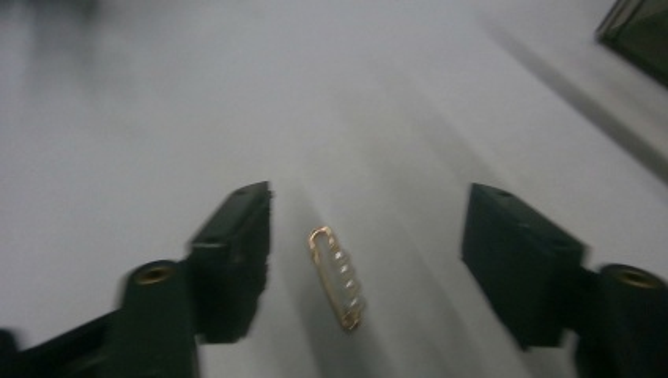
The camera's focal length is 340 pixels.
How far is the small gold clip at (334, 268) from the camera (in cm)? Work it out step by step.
Real span ≈ 3.9 cm
Endpoints: (318, 227), (358, 326)
Span in pixels = √((358 − 318)² + (326 − 227)²) = 107 px
Depth = focal length × real span ÷ span in pixels = 340 × 3.9 ÷ 107 = 12.4 cm
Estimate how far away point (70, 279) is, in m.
0.132
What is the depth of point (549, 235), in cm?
6.7
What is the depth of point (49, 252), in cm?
13.9
